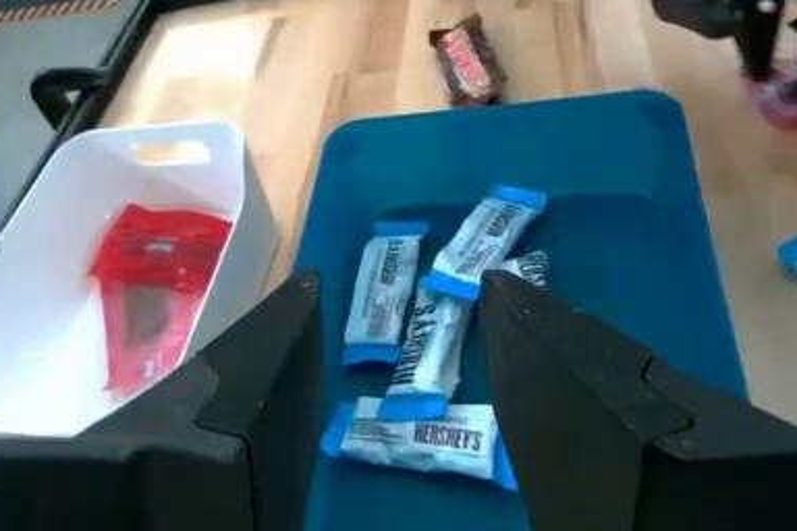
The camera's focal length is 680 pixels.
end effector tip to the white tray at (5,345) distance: 0.347 m
